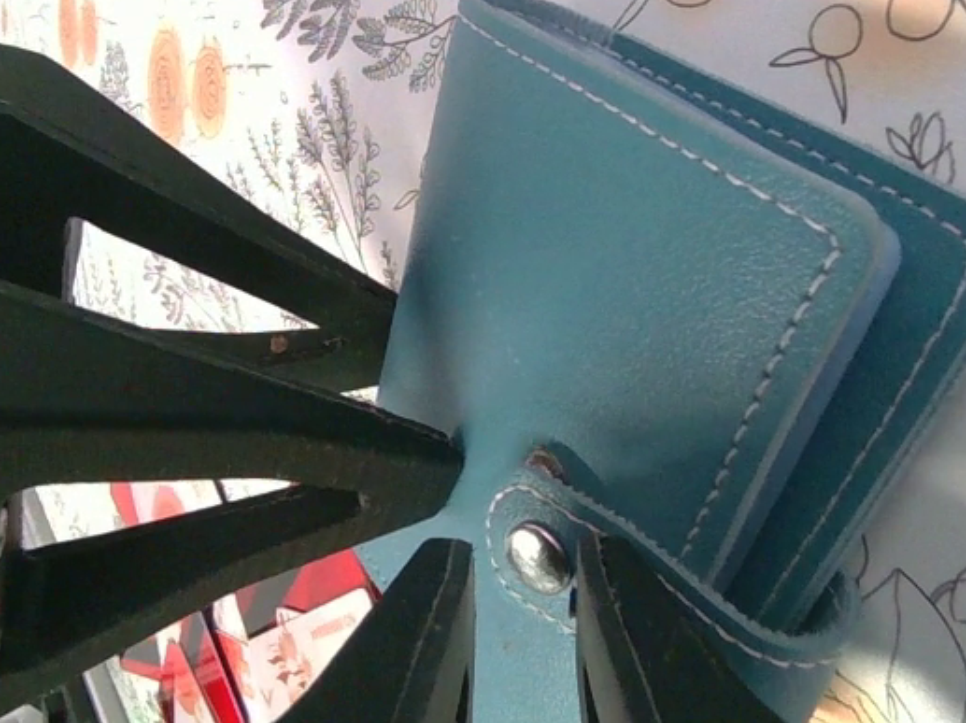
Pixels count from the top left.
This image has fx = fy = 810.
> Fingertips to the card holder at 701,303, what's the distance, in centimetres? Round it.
~4 centimetres
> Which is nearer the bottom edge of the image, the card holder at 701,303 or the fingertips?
the fingertips
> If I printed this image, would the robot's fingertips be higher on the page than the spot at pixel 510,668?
yes
